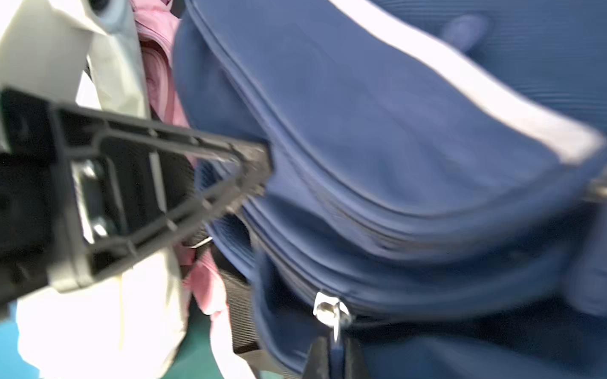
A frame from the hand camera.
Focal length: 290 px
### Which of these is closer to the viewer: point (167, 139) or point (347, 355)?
Point (347, 355)

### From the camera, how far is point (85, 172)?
4.4 inches

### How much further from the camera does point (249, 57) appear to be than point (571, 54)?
1.8 inches

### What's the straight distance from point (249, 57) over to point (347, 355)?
4.2 inches

